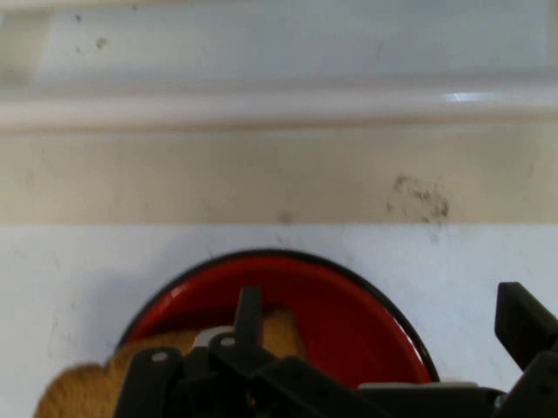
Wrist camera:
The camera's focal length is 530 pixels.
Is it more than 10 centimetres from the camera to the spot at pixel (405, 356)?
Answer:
Yes.
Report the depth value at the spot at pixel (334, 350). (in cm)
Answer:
27 centimetres.
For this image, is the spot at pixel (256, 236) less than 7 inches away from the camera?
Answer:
No.
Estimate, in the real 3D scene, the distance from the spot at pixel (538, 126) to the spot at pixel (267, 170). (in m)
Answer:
0.16 metres.
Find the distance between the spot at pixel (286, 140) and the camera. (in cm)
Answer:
32 centimetres.
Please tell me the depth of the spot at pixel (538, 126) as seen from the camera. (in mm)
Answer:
308 millimetres.
